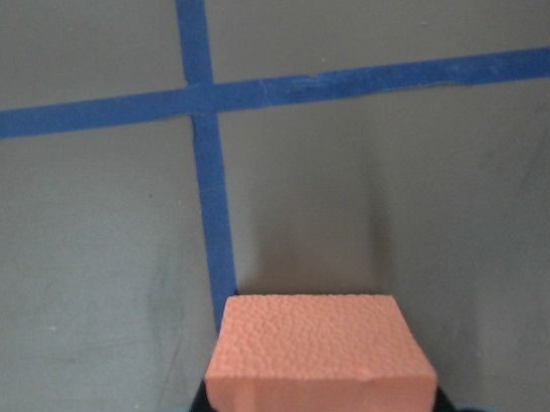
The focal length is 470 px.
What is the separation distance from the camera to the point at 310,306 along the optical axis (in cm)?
15.6

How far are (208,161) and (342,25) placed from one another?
6.6 centimetres

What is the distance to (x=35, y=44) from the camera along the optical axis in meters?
0.167

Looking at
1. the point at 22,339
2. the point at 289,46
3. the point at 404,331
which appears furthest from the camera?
the point at 22,339

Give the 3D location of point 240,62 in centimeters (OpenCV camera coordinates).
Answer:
(-1.2, -5.0, 16.4)

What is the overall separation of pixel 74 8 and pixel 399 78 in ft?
0.382

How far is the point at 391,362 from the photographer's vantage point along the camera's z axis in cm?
12.5

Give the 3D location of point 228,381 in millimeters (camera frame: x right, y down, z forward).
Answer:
(-12, 46, 122)

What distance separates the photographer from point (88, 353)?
18.3 cm

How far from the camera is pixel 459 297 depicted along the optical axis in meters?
0.172

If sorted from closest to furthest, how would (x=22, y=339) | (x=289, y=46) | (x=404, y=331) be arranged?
(x=404, y=331), (x=289, y=46), (x=22, y=339)

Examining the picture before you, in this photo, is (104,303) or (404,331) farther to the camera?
(104,303)

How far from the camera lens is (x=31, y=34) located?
167 millimetres

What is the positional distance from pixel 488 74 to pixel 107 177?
140mm

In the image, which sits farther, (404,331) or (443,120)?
(443,120)

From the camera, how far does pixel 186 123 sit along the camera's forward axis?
0.553ft

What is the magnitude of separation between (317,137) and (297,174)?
1.5cm

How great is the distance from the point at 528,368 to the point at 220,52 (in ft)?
0.533

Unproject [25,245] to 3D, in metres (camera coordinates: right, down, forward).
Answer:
(-0.095, 0.015, 0.178)

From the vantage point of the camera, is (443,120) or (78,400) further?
(78,400)

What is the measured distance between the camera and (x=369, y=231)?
0.170m

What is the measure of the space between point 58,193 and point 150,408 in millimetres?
91

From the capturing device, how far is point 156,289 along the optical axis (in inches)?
7.00
